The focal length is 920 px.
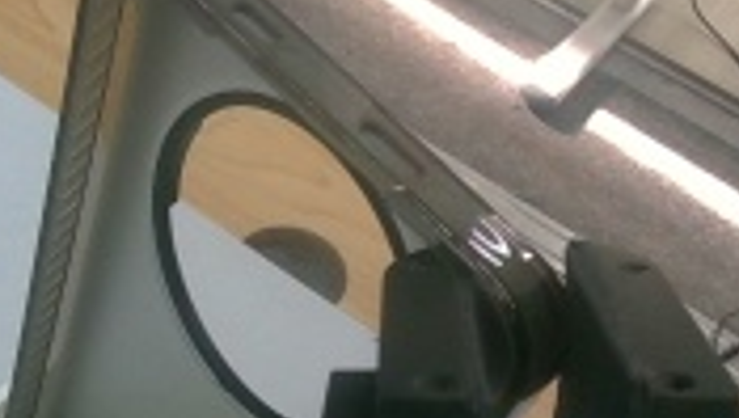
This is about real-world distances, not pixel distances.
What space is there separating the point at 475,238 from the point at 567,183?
1.329m

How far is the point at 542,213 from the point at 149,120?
4.050 ft

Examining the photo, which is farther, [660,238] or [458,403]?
[660,238]

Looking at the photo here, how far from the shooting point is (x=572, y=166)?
1428 millimetres

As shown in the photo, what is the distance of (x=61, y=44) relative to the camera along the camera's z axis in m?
0.460

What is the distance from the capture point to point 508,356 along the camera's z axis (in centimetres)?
10.1

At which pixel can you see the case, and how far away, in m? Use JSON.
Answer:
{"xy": [107, 327], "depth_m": 0.173}

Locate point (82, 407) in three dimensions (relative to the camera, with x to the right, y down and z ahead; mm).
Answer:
(-57, 40, 184)

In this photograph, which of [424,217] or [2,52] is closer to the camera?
[424,217]

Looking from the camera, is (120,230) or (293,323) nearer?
(120,230)

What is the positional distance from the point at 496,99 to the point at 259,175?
1100 mm

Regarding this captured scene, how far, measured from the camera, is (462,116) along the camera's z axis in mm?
1446

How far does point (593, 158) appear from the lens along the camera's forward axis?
145.4 cm

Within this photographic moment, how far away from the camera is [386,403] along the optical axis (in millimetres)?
76

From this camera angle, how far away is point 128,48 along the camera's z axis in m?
0.139

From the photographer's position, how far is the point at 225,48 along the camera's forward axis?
0.399 feet

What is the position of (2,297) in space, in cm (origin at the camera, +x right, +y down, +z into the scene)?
(-13.2, 3.3, 33.8)

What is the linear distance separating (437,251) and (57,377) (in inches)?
4.28
